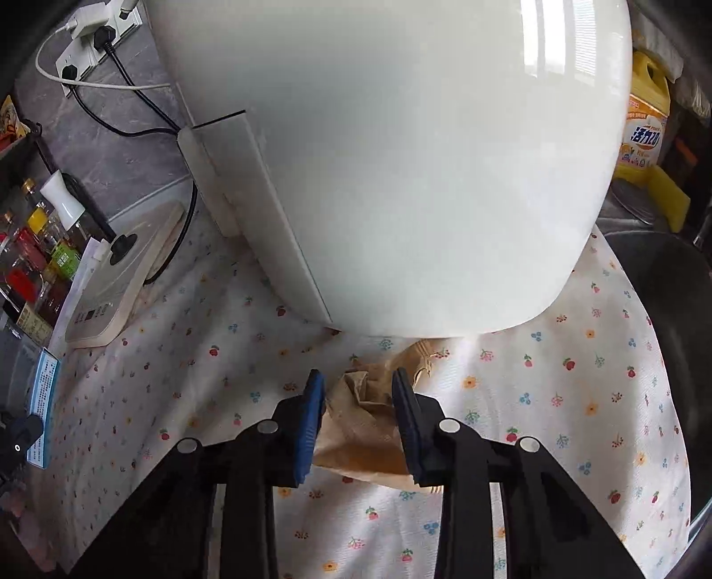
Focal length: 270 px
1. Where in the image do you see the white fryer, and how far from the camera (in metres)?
(401,156), 0.06 meters
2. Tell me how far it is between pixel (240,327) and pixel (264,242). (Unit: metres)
0.09 meters.
